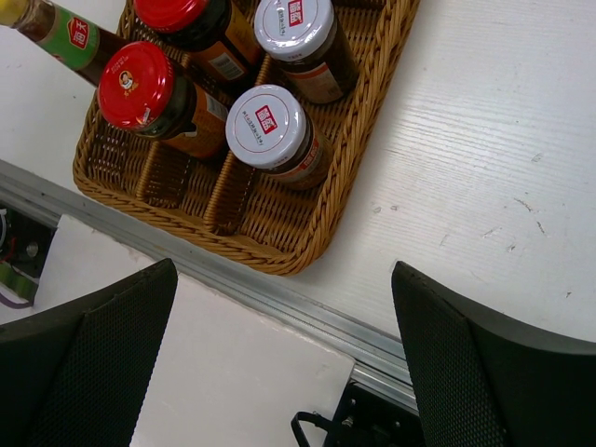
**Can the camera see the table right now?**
yes

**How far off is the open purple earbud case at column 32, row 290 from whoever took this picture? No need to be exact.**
not in the image

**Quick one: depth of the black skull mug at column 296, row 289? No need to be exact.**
no black skull mug in this image

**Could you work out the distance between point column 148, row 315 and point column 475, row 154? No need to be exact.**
11 inches

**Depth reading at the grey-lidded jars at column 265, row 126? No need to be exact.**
10 inches

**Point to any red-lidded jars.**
column 138, row 84

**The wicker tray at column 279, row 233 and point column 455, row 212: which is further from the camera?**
the wicker tray at column 279, row 233

